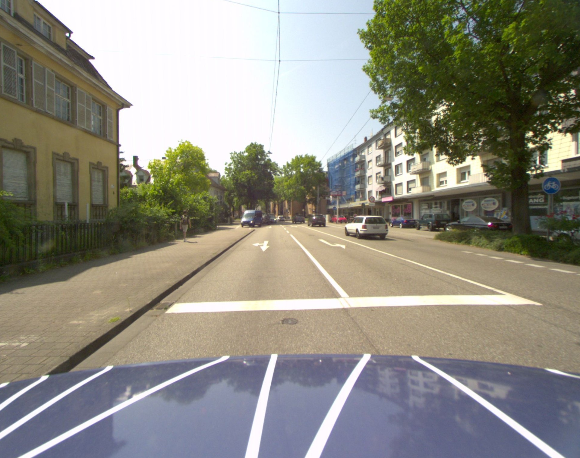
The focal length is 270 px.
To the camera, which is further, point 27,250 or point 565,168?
point 565,168

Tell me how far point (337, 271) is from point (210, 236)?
1469 centimetres

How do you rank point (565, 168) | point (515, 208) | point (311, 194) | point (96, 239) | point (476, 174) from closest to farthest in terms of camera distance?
point (96, 239) → point (515, 208) → point (565, 168) → point (476, 174) → point (311, 194)

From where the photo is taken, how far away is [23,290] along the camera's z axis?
5814mm

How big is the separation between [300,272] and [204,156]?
32095mm

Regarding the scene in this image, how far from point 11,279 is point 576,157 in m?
24.3

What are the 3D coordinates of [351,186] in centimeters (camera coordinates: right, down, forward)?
(1376, -963, 6227)

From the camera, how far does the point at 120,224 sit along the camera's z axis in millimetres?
11776

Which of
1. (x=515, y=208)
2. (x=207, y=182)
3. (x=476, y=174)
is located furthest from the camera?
(x=207, y=182)

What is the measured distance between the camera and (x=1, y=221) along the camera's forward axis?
591 cm

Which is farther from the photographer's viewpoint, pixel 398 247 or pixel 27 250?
pixel 398 247

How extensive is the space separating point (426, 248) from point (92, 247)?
603 inches

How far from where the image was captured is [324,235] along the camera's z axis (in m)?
23.0

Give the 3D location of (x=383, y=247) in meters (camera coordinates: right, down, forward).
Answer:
(4.90, 0.95, 14.84)

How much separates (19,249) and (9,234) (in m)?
0.42

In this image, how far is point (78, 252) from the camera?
8981 millimetres

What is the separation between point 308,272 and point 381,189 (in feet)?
125

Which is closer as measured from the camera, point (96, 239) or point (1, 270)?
point (1, 270)

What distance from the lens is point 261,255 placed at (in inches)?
451

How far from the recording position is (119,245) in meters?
10.7

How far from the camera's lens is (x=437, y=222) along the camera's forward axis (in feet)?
81.0

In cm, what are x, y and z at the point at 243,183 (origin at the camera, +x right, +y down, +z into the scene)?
(-911, -897, 5259)

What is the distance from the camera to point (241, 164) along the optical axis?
53.6 meters
